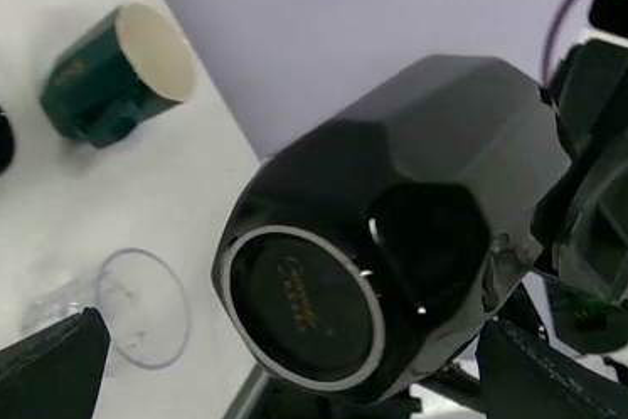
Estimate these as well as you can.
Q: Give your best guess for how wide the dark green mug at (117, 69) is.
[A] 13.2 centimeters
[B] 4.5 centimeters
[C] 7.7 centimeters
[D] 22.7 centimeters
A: C
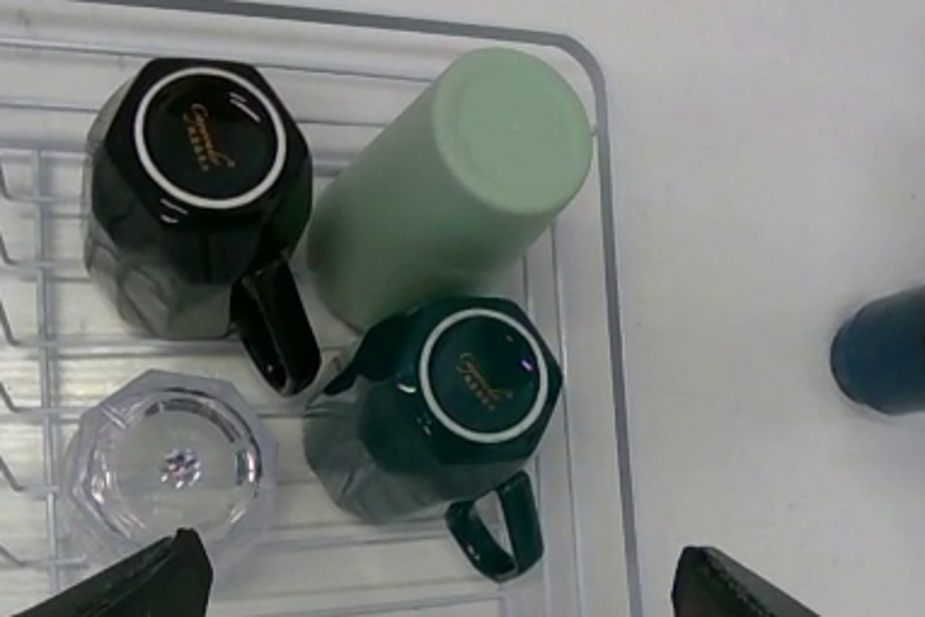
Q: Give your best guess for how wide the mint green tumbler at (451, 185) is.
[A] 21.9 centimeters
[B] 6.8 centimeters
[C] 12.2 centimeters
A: B
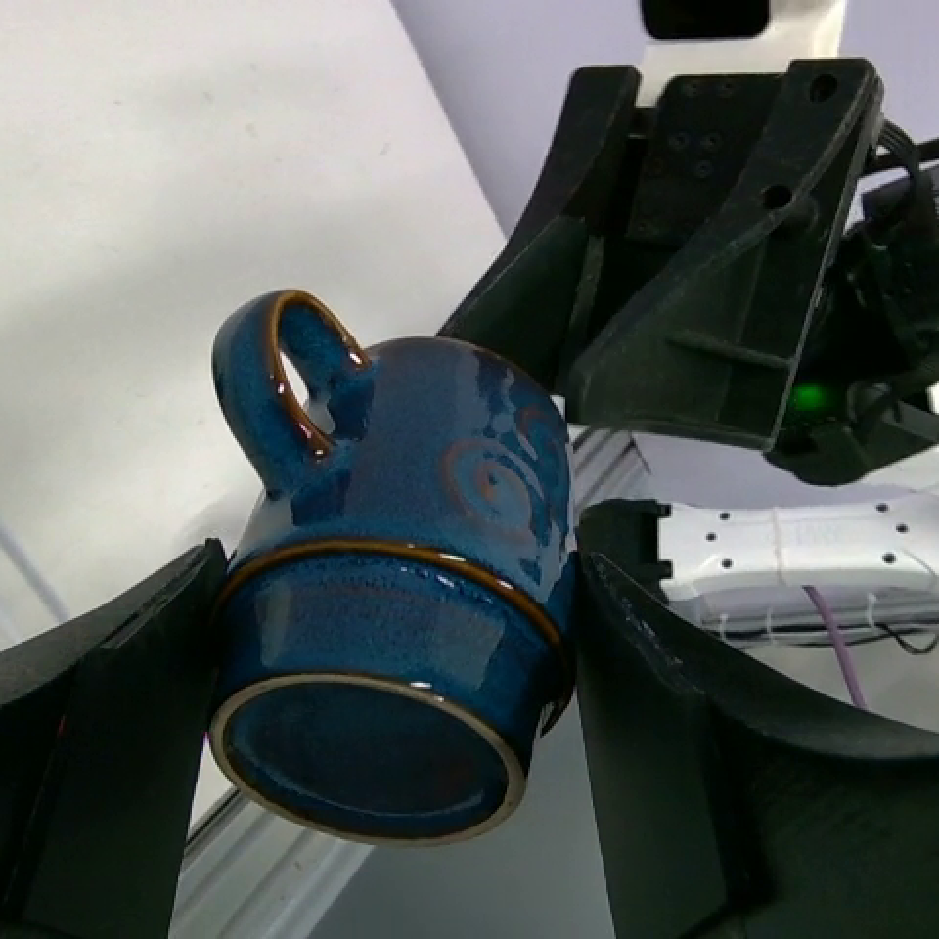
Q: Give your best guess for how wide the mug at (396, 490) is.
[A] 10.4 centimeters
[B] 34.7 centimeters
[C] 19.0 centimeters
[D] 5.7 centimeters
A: D
